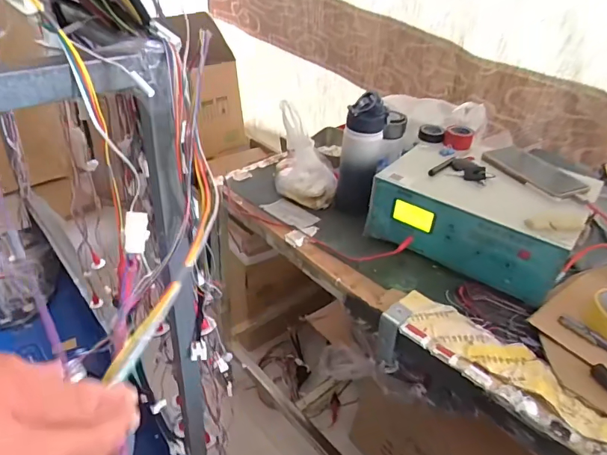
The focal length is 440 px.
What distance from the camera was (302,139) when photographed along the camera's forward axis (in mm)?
903

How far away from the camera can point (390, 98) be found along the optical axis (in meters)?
0.990

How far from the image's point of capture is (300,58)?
1.481 metres

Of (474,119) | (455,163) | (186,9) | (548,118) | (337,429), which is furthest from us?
(186,9)

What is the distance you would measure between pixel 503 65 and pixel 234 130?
969 mm

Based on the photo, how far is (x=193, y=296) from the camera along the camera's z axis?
1.956 ft

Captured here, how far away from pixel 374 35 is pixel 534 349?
0.953 meters

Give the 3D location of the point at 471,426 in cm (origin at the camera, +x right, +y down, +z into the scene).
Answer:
(33.3, 39.8, 89.6)

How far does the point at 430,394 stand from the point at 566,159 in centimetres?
61.5

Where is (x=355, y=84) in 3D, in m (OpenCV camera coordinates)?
(0.159, -0.445, 1.357)

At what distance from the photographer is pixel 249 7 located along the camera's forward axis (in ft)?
5.088

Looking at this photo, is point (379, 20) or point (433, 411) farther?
point (379, 20)

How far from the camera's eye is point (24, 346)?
4.806 ft

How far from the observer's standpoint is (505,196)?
0.720m

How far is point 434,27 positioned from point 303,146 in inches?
19.58

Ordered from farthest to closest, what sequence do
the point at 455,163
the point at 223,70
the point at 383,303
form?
the point at 223,70, the point at 455,163, the point at 383,303

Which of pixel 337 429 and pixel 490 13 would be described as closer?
pixel 490 13

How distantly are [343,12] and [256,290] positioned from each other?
2.918ft

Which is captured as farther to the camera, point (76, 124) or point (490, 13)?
point (490, 13)

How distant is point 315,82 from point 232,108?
33.7cm

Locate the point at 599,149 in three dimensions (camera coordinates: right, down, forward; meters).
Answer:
(0.645, -0.171, 0.995)

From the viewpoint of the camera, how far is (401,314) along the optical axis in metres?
0.672

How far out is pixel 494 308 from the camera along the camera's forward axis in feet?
2.352
